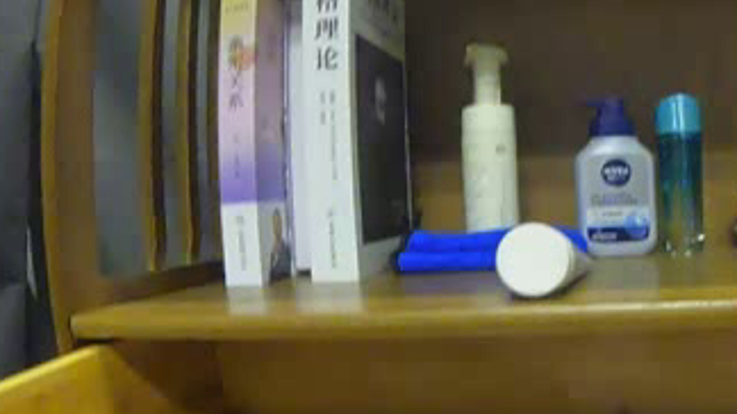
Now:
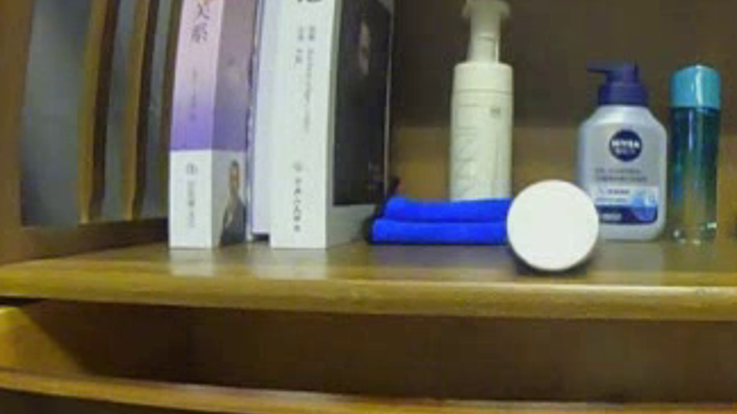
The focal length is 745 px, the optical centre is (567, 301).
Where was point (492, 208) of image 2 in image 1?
[496, 239]
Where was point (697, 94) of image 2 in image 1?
[679, 121]
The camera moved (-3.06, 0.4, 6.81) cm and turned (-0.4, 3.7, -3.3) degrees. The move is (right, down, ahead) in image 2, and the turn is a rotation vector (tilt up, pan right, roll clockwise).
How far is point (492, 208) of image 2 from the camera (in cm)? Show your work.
Match in image 1: (496, 239)
Lens distortion: too large to triangulate
Depth ≈ 44.7 cm
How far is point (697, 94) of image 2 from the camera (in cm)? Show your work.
Match in image 1: (679, 121)
Lens distortion: too large to triangulate
Depth ≈ 49.0 cm
